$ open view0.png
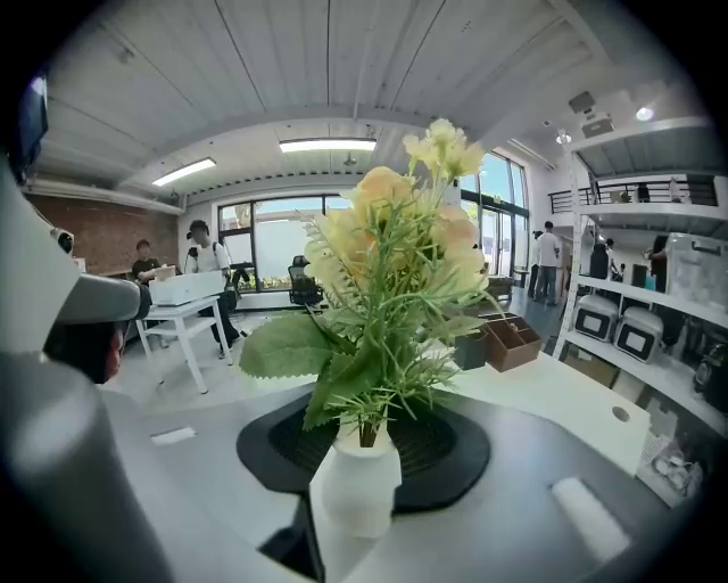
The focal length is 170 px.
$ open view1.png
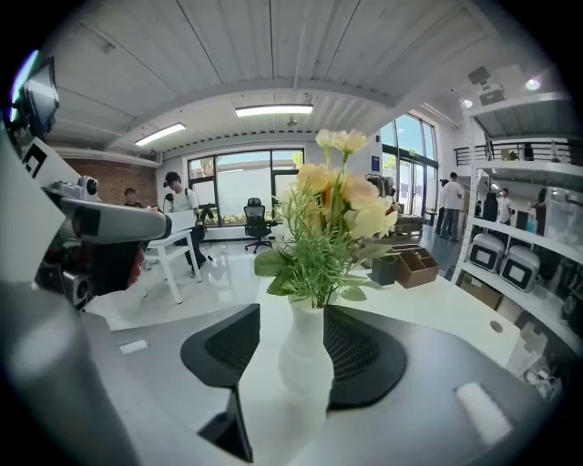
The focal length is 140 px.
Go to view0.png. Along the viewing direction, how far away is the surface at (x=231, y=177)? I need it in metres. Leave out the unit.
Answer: 2.43
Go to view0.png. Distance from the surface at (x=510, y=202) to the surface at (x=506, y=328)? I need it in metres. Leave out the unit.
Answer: 5.77
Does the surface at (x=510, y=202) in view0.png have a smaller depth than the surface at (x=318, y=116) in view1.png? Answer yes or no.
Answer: No.
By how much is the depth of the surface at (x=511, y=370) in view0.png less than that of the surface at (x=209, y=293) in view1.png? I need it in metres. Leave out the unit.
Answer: 1.19
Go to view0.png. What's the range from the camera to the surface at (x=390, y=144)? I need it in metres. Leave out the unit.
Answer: 2.05
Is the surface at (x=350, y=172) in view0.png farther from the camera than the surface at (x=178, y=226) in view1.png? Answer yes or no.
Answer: Yes.
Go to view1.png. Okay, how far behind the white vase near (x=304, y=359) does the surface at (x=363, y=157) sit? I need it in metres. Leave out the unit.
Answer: 3.00
